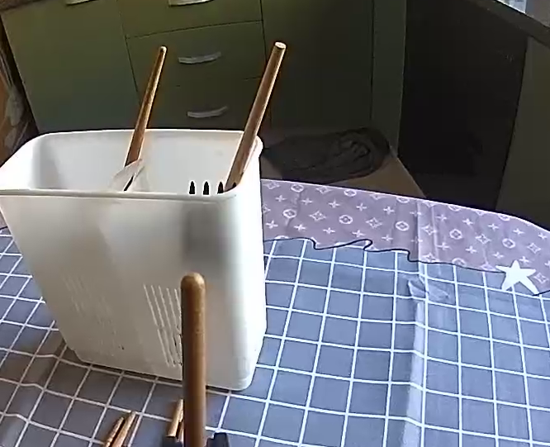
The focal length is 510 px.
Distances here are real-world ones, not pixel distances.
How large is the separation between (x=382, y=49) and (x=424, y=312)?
1562 millimetres

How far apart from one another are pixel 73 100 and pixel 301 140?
89.3 cm

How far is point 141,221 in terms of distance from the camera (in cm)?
23.6

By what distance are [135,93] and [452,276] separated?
1613 mm

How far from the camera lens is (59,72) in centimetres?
166.5

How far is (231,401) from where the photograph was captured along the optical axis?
0.317 meters

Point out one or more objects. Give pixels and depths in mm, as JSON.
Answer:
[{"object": "dark chopstick", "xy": [192, 350], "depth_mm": 121}]

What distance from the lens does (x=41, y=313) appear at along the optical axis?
0.386 meters

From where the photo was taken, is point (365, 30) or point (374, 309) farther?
point (365, 30)

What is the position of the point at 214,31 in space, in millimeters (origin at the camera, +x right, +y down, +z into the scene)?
(-186, -680, 1696)

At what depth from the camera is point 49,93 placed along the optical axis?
170.9cm

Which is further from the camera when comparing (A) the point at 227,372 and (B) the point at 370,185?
(B) the point at 370,185

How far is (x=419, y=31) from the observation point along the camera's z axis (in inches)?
55.49

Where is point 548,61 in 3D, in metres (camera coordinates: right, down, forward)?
(0.536, -0.337, 0.855)

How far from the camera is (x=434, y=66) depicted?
54.31 inches

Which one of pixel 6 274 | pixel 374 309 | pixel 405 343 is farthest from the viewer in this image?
pixel 6 274

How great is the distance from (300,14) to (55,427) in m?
1.680

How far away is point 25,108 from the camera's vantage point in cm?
173.6
